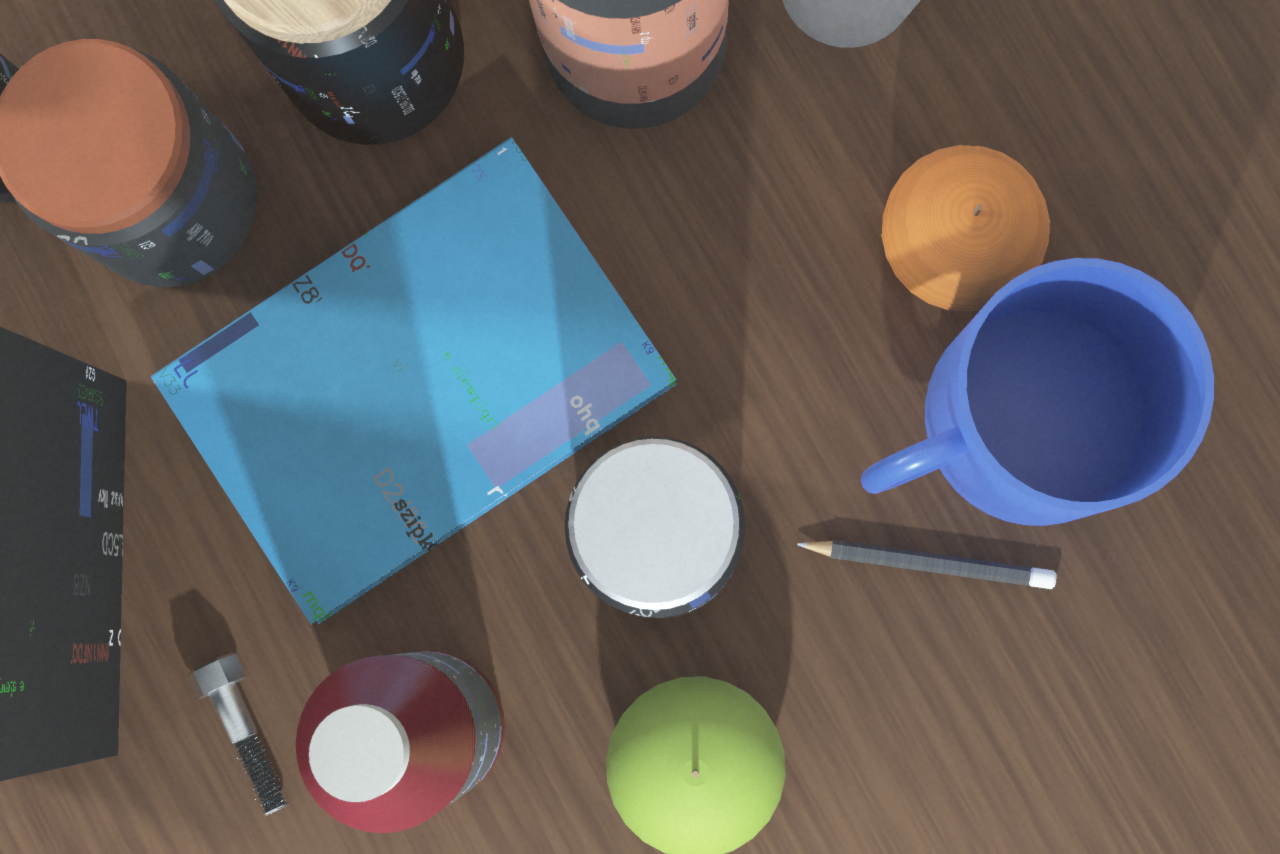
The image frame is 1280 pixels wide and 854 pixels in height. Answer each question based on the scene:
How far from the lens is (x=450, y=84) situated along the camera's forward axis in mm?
806

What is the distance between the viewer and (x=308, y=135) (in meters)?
0.826

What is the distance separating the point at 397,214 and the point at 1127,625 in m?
0.336

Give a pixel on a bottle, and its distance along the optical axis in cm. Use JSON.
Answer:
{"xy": [398, 738], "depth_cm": 62.8}

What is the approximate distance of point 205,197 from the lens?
0.746 meters

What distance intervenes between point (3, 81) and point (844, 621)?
1.268ft

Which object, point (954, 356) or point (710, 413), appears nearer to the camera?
point (954, 356)

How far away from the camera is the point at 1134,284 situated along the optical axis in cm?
71.3

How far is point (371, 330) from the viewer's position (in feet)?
2.625

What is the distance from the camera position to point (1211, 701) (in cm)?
79.2

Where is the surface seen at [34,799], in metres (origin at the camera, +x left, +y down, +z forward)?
(0.244, 0.150, 0.802)

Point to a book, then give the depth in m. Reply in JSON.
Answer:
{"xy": [413, 381], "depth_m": 0.798}

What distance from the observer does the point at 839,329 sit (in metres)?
0.811

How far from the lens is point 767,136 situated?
0.820 metres

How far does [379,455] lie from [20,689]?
173 millimetres

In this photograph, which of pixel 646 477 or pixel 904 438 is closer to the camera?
pixel 646 477

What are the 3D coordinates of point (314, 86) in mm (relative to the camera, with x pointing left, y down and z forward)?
(120, -125, 732)

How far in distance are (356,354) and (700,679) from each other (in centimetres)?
19.0
